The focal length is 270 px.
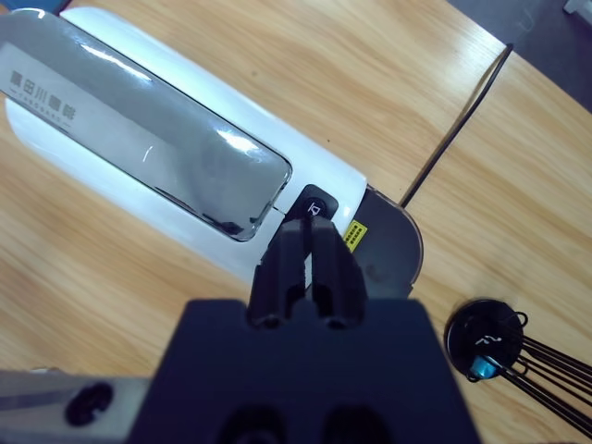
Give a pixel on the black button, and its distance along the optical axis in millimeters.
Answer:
(314, 206), 141 millimeters

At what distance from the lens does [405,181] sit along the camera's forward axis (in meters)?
0.368

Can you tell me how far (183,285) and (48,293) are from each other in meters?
0.174

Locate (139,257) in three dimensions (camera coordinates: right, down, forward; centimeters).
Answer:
(-21.1, 2.9, 35.3)

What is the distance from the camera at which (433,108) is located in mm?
366

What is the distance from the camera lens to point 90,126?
13.6 centimetres

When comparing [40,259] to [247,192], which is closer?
[247,192]

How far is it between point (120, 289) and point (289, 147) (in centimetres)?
32.9

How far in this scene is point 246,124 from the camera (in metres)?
0.145

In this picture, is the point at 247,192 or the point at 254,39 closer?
the point at 247,192

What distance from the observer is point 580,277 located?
1.275ft

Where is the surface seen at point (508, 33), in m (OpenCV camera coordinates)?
(0.854, -0.841, 1.111)

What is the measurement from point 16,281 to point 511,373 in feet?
2.198

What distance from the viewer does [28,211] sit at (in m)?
0.342

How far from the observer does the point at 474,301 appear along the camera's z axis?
1.248ft

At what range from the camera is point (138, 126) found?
0.448ft

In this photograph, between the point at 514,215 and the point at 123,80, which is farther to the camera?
the point at 514,215

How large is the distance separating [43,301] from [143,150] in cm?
35.4
